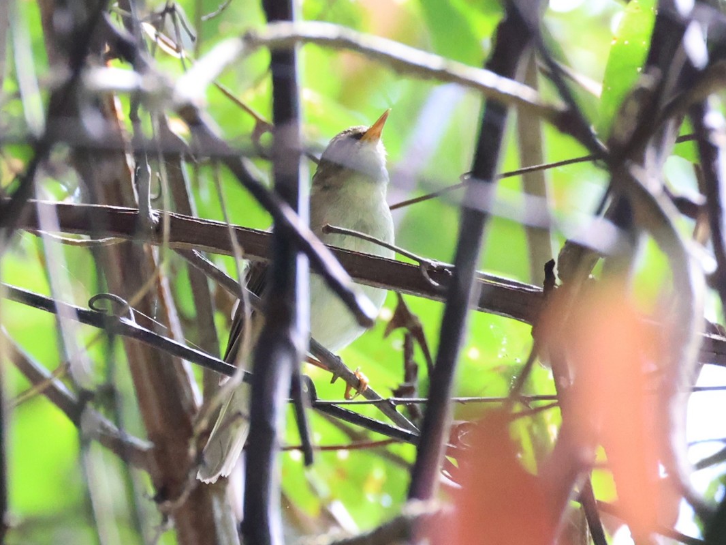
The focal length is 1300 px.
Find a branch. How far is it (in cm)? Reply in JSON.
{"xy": [373, 52], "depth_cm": 35.5}
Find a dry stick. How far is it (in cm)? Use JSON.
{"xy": [465, 264], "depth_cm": 35.6}
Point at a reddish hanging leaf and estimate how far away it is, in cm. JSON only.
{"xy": [620, 397], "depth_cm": 37.0}
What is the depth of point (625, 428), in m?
0.368
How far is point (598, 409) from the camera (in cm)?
36.8
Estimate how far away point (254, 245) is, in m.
0.503
